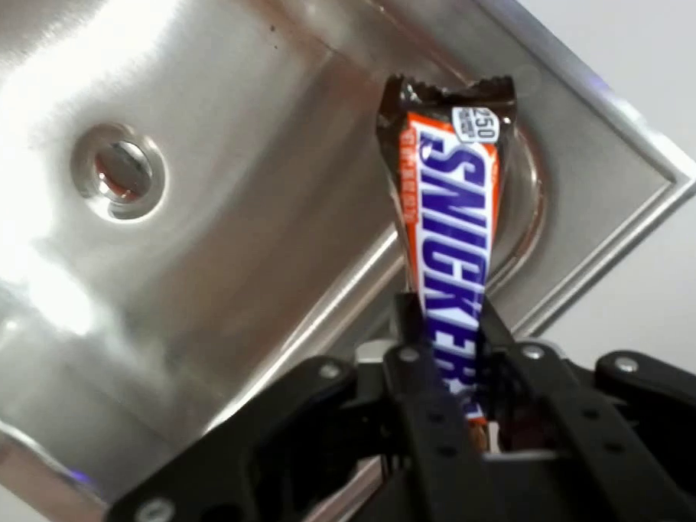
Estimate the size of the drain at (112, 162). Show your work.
Real size ≈ 6.6 cm
Endpoints: (90, 129), (146, 213)
Size in the image = √((146 - 90)² + (213 - 129)²) = 101 px
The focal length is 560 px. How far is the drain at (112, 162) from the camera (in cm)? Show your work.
Depth = focal length × real size / size in the image = 560 × 6.6 / 101 = 36.6 cm
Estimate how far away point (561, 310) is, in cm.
25.9
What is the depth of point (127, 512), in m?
0.084
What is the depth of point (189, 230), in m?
0.384
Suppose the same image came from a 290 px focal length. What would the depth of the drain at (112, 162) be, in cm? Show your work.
Depth = focal length × real size / size in the image = 290 × 6.6 / 101 = 19.0 cm
